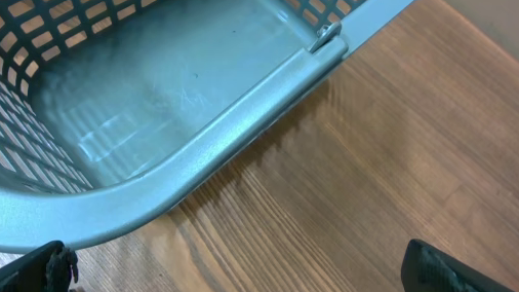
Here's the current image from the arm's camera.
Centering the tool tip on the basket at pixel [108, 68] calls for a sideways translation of sixteen centimetres left.
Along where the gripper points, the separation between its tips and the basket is thirty-five centimetres.
